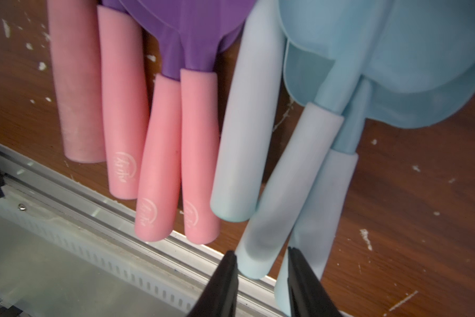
Input: How far past the fingertips, in the pointing direction, is the metal rail near (76, 192)? Give it in metres.
Output: 0.090 metres
Input: how far ahead along the gripper direction is the aqua shovel near (282, 192)
Give it in metres.
Output: 0.010 metres
Input: In image terms, is the aqua shovel near (282, 192) left of the end effector? Answer yes or no.
Output: no
Input: If you want to line up with the metal rail near (76, 192), is it a left or a right move?
Output: left
